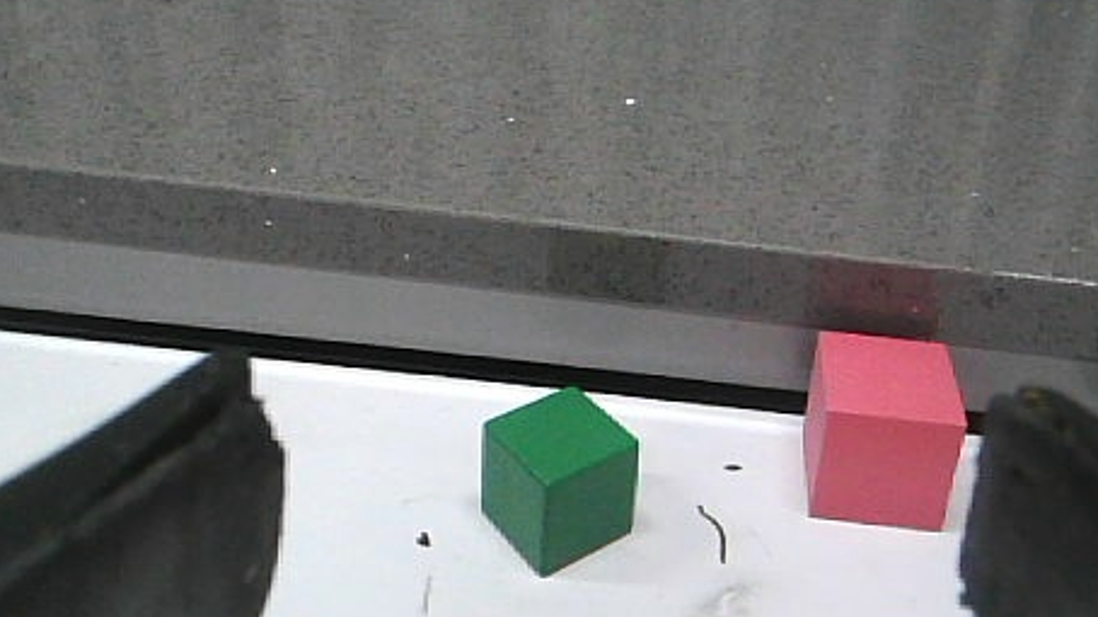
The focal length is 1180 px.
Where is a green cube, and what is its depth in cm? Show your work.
Position in the image: (562, 463)
Opposite edges: (486, 514), (635, 439)
Apparent span = √((635 - 486)² + (514 - 439)²) = 167 px
Real span ≈ 7.4 cm
Distance from the camera = focal length · real span / apparent span = 1180 · 7.4 / 167 = 52.3 cm
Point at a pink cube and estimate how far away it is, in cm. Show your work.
Position in the image: (883, 402)
Opposite edges: (873, 521), (896, 340)
Apparent span = √((896 - 873)² + (521 - 340)²) = 182 px
Real span ≈ 8.1 cm
Distance from the camera = focal length · real span / apparent span = 1180 · 8.1 / 182 = 52.5 cm
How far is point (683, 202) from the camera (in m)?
0.586
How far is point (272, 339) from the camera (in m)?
0.610
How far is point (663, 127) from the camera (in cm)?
66.1
